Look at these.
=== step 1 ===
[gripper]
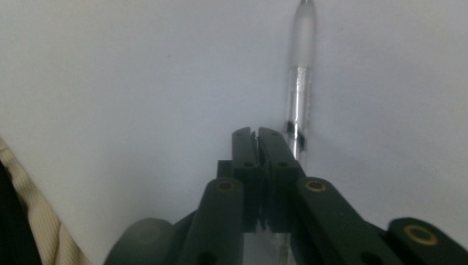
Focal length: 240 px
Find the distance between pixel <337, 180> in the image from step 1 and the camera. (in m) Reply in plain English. 0.115 meters from the camera.
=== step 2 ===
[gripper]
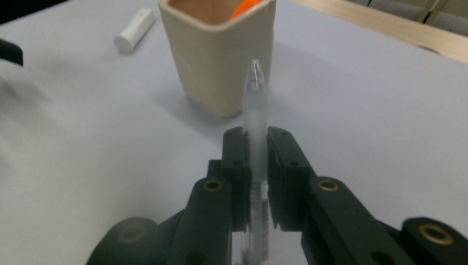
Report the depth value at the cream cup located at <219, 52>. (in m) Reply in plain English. 0.183 meters.
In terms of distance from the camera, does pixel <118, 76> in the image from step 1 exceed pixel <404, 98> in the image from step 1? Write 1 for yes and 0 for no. 1
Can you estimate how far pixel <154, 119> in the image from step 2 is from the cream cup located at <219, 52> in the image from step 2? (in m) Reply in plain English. Roughly 0.119 meters in a straight line.
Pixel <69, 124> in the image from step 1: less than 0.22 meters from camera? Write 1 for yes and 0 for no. 1
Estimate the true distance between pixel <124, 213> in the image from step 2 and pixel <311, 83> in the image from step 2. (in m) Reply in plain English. About 0.240 meters, straight-line.
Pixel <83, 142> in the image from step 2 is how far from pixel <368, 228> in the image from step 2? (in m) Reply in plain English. I get 0.270 meters.
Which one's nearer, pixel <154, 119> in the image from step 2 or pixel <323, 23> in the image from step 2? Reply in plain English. Pixel <154, 119> in the image from step 2 is closer.
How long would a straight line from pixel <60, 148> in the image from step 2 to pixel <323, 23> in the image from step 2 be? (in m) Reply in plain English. approx 0.379 meters
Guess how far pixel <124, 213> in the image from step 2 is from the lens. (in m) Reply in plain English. I'd say 0.203 meters.
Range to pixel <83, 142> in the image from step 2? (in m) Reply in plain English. It's roughly 0.248 meters from the lens.
